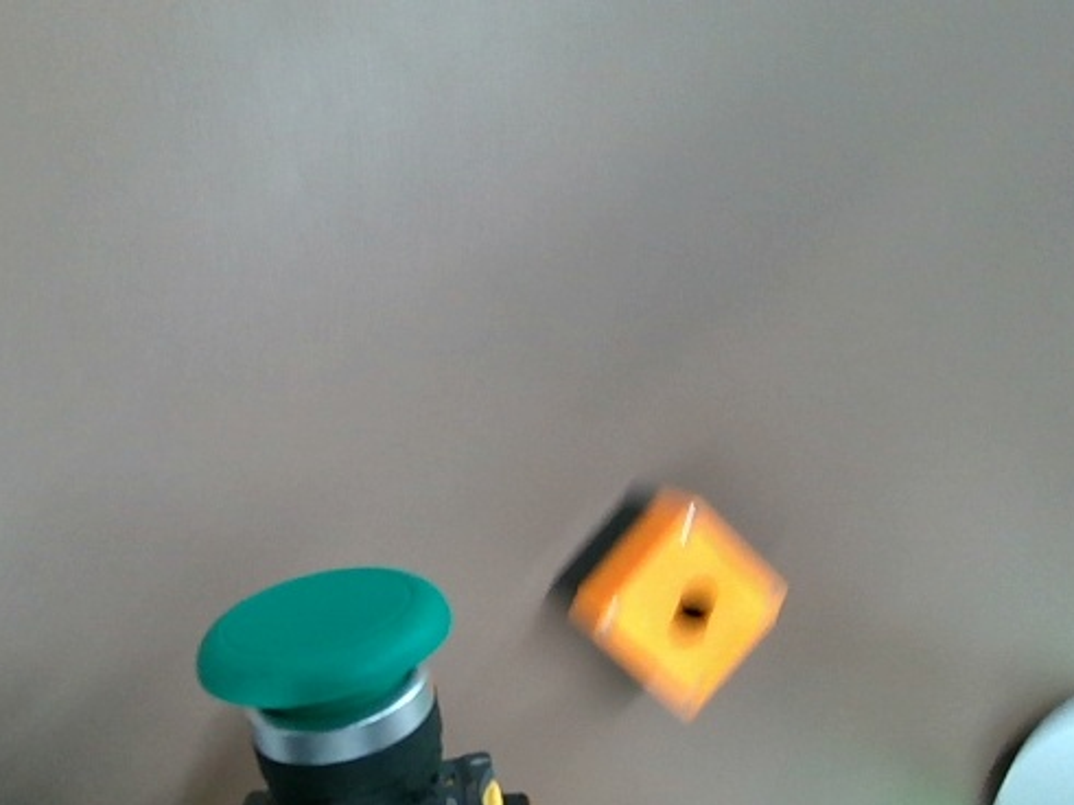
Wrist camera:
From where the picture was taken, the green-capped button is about 12.0 cm away.
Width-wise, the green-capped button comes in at 3.8 cm.
